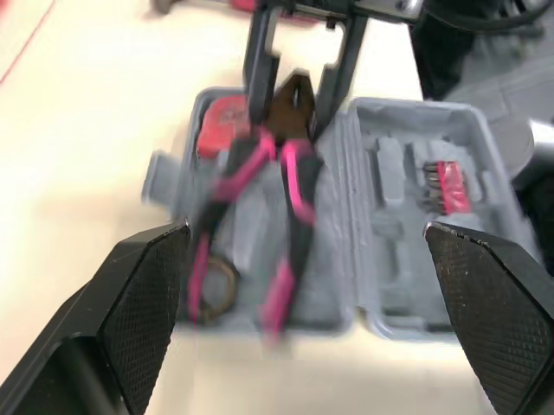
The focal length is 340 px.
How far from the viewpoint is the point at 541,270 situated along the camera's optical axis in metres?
0.066

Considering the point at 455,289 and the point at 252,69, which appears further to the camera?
the point at 252,69

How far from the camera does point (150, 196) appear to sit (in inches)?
8.87

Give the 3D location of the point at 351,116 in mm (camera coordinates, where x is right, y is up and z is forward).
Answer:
(63, 75, 282)

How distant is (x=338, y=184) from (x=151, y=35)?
0.259m

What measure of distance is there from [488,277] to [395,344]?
0.516ft

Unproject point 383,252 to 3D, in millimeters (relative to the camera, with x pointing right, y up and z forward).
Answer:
(75, -32, 236)

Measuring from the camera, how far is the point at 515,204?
0.251m

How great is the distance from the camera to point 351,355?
20.6cm

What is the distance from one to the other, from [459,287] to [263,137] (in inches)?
4.59

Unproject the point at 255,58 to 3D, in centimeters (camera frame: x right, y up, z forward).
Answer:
(-1.0, 7.3, 16.7)

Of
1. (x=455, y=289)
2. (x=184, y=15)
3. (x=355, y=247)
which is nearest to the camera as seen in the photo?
(x=455, y=289)

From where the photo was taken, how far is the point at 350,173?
25.6cm

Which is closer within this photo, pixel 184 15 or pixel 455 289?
pixel 455 289

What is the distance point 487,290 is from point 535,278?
10 mm

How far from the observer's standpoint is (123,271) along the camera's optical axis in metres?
0.067

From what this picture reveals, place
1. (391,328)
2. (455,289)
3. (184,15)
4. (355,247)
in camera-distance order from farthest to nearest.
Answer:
(184,15) > (355,247) > (391,328) > (455,289)

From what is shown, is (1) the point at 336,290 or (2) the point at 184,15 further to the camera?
(2) the point at 184,15

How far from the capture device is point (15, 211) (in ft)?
0.805

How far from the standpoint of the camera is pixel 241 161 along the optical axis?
6.36 inches

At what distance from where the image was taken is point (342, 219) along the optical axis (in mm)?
240

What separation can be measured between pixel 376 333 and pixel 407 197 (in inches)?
4.35

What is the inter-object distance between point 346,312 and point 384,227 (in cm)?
7.2
